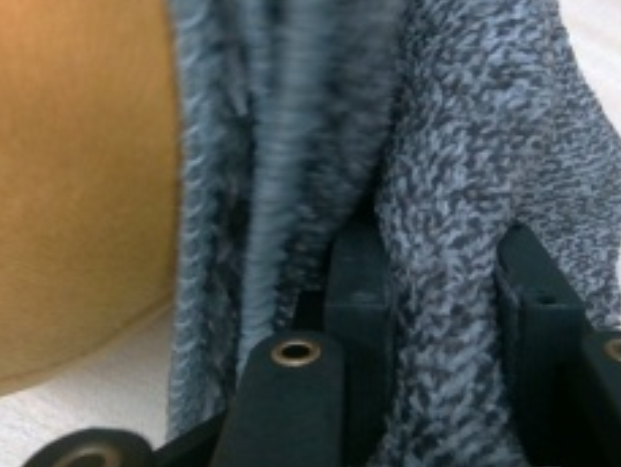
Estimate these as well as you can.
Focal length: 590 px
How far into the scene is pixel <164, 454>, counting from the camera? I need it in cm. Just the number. 6.9
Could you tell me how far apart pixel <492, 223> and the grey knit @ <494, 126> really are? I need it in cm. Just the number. 1.5
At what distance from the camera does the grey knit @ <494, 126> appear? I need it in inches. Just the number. 3.3
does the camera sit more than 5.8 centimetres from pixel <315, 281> Yes
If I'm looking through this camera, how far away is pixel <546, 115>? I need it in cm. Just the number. 8.7
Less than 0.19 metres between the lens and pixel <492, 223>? Yes
